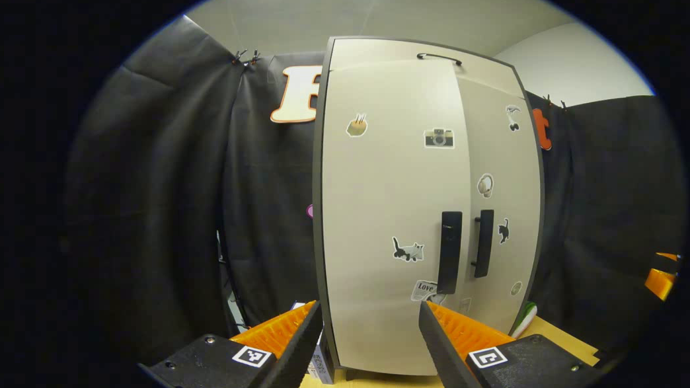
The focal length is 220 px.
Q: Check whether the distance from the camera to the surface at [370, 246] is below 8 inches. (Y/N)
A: N.
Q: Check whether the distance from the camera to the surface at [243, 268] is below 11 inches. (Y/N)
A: N.
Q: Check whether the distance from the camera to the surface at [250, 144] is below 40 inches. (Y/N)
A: Y.
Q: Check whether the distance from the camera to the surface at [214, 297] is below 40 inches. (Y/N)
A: Y.
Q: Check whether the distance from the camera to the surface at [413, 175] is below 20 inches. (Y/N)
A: Y.
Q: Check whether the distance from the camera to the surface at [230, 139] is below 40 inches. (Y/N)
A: Y.
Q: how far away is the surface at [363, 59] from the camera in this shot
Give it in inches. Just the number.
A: 14.7
